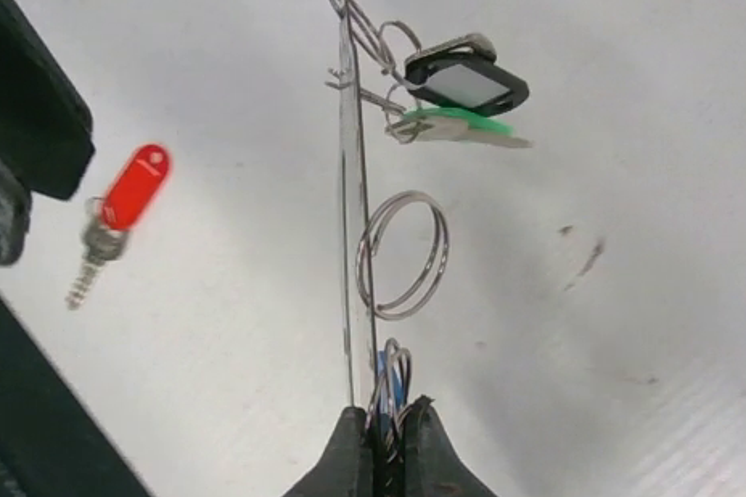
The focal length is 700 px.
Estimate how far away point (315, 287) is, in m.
0.32
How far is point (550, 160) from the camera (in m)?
0.30
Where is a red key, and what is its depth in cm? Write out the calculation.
Location: (129, 195)
Endpoints: (108, 227), (163, 146)
Size in pixels = sqrt((163 - 108)^2 + (227 - 146)^2) = 98 px
True size: about 5.0 cm
Distance = focal length * true size / size in pixels = 700 * 5.0 / 98 = 35.7 cm
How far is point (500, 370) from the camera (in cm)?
30.0
